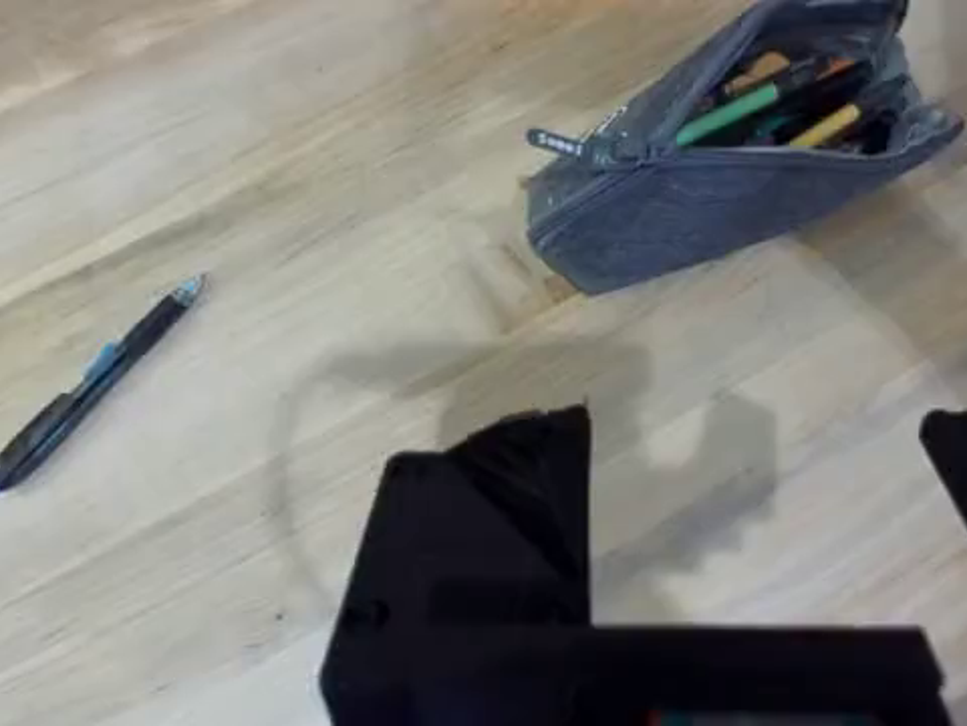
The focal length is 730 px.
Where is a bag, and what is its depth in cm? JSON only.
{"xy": [728, 150], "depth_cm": 34.3}
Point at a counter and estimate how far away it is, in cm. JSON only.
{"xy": [254, 164], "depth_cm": 40.1}
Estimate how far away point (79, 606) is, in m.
0.38
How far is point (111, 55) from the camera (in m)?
0.39
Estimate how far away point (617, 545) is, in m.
0.41
